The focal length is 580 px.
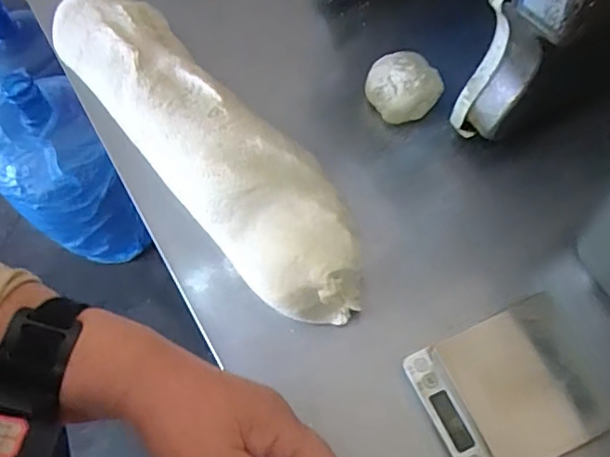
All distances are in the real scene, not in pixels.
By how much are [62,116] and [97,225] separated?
0.242 metres

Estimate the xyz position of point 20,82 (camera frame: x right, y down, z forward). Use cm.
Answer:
(-51.3, -26.5, 102.5)

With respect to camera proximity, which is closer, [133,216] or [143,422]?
[143,422]

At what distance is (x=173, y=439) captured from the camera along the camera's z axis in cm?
29.8

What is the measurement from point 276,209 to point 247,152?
53 millimetres

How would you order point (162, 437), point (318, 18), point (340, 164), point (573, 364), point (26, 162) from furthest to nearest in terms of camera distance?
1. point (26, 162)
2. point (318, 18)
3. point (340, 164)
4. point (573, 364)
5. point (162, 437)

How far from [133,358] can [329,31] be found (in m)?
0.429

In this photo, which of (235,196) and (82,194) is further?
(82,194)

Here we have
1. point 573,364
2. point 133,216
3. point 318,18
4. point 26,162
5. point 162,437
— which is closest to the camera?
point 162,437

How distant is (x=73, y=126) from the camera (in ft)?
3.617

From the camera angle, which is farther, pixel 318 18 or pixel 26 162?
pixel 26 162

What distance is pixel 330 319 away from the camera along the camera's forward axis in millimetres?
461

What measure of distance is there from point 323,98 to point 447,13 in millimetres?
174

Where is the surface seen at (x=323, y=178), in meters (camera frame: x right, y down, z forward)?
(0.015, -0.042, 0.482)

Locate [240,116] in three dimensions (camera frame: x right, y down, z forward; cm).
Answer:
(-5.5, -9.5, 48.5)

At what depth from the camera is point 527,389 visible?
16.51 inches

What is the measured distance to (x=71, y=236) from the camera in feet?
4.068

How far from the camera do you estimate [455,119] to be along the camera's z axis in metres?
0.513

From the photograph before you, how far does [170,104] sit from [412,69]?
8.69 inches

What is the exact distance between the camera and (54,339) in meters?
0.310

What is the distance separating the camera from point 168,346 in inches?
12.97

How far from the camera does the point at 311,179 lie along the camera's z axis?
1.560 ft

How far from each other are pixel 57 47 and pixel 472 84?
16.29 inches
